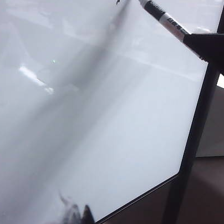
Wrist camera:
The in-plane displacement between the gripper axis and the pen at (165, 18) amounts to 0.085 m right and 0.030 m up.
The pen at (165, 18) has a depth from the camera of 0.320 m.
